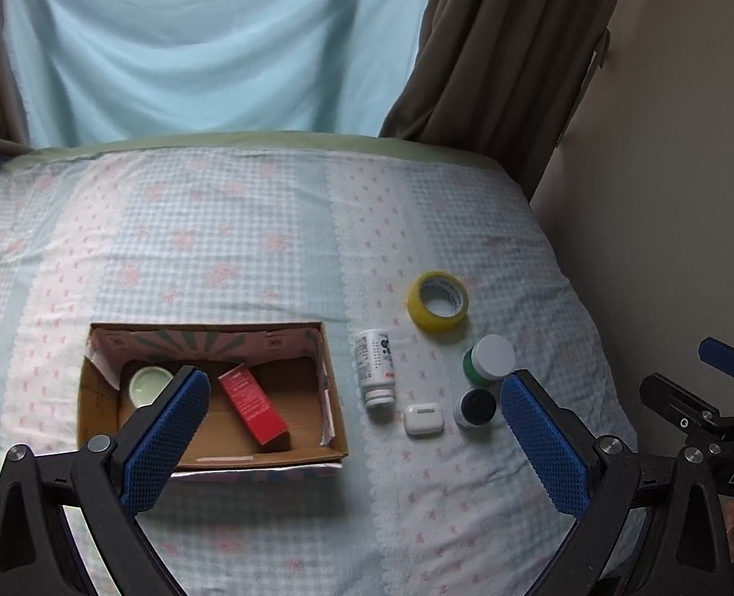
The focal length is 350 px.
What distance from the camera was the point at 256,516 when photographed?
0.363 meters

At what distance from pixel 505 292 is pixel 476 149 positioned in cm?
52.0

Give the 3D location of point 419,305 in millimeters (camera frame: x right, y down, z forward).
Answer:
(83, 12, 541)

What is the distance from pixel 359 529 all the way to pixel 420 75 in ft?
3.014

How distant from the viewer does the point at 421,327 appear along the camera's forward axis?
0.561 metres

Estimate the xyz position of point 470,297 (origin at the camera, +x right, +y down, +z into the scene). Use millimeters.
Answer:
(188, 1, 610)

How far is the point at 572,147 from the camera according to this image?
79.7cm

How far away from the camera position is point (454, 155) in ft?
2.783

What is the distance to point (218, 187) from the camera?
2.075 ft

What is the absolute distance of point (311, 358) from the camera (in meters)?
0.492

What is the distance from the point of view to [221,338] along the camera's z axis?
0.406 metres

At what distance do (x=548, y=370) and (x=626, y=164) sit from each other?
55.1 centimetres

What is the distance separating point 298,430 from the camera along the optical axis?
0.437m

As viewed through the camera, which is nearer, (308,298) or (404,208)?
(308,298)

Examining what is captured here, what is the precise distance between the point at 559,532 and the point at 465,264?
0.522 metres

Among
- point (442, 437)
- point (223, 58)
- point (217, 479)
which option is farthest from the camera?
point (223, 58)

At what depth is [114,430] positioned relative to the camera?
0.354 meters

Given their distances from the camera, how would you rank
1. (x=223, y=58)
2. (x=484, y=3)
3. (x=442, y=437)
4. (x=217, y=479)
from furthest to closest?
(x=223, y=58) > (x=484, y=3) > (x=442, y=437) > (x=217, y=479)

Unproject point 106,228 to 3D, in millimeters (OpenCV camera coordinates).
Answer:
(-512, -126, 529)

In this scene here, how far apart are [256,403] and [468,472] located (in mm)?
312

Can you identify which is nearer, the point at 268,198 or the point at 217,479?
the point at 217,479

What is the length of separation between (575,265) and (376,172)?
24.01 inches

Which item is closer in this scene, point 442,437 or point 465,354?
point 442,437
